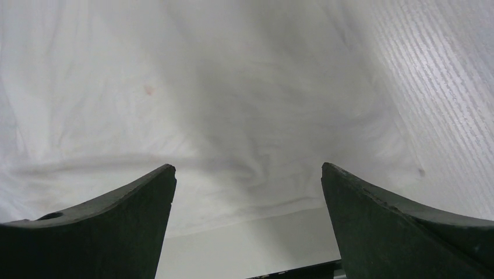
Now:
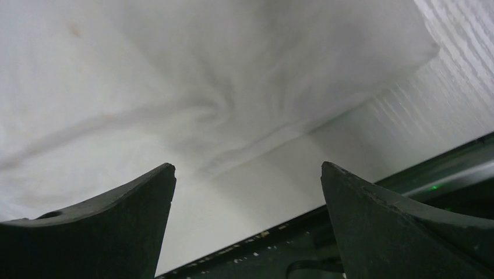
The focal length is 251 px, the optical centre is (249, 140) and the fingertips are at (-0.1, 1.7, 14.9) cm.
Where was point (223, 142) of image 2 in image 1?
[252, 199]
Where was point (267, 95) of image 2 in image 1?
[296, 174]
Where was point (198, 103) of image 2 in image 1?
[239, 167]
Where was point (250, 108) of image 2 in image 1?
[280, 180]
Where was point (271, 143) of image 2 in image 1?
[291, 209]
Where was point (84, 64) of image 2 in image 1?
[147, 114]
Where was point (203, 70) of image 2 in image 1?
[249, 145]
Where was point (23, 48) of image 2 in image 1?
[97, 91]
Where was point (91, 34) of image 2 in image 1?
[161, 96]
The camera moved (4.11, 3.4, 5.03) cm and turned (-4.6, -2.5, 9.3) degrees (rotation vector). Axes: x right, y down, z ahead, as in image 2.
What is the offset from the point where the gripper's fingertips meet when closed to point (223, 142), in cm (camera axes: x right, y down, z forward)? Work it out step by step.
Match in image 1: (252, 199)
Lens distortion: small
With the camera's turn undone = (252, 199) rotated by (4.6, 2.5, -9.3) degrees = (271, 176)
Shift in x = 271 - 223 = 48 px
Pixels from centre = 271 - 249 = 22 px
Depth = (focal length · move right - pixels from centre · move ahead) / shift = (251 · 4.11 - 22 · 5.03) / 48 = (1031.61 - 110.66) / 48 = 920.95 / 48 = 19.2 cm
Right of the camera = (x - centre x) · depth / focal length = (223 - 249) · 19.2 / 251 = -2.0 cm
Down from the camera = (y - centre y) · depth / focal length = (142 - 140) · 19.2 / 251 = 0.2 cm
Offset = (right, down, depth) - fingertips = (-2.0, 0.2, 19.2) - (-0.1, 1.7, 14.9) = (-1.9, -1.5, 4.3) cm
Would closing now pinch that exact spot? no
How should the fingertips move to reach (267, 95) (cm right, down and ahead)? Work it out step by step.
Match in image 1: (296, 174)
Lens distortion: small
With the camera's turn undone = (296, 174) rotated by (4.6, 2.5, -9.3) degrees = (310, 145)
Shift in y = 145 - 95 = 50 px
Pixels from centre = 145 - 140 = 5 px
Depth = (focal length · move down - pixels from centre · move ahead) / shift = (251 · 3.4 - 5 · 5.03) / 50 = (853.4 - 25.15) / 50 = 828.25 / 50 = 16.6 cm
Right of the camera = (x - centre x) · depth / focal length = (267 - 249) · 16.6 / 251 = 1.2 cm
Down from the camera = (y - centre y) · depth / focal length = (95 - 140) · 16.6 / 251 = -3.0 cm
Offset = (right, down, depth) - fingertips = (1.2, -3.0, 16.6) - (-0.1, 1.7, 14.9) = (1.3, -4.7, 1.7) cm
Would closing now pinch that exact spot? no
